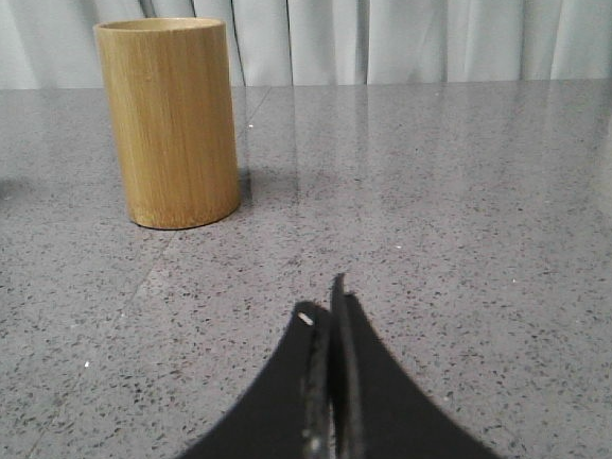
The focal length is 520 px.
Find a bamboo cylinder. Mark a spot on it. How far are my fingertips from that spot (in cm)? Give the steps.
Where the fingertips would meet: pixel (331, 339), depth ~ 11.7 cm
Bamboo cylinder: pixel (164, 65), depth ~ 31.1 cm
Ahead = object depth - fingertip depth = 31.1 - 11.7 = 19.4 cm
Right of the fingertips ~ -9.4 cm
Down from the fingertips ~ -10.9 cm
Straight-line distance = sqrt(ahead**2 + right**2 + down**2) = sqrt(19.4**2 + (-9.4)**2 + (-10.9)**2) = 24.2 cm
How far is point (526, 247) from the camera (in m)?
0.321
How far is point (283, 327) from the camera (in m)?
0.258
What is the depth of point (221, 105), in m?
0.344
